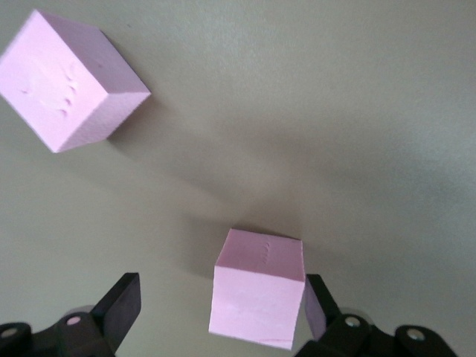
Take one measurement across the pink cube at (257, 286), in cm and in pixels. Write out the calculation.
Real span ≈ 8.4 cm
Edges: (245, 341), (269, 234)
Apparent span = √((269 − 245)² + (341 − 234)²) = 110 px
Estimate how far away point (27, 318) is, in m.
0.329
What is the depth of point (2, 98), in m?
0.254
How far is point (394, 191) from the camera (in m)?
0.225
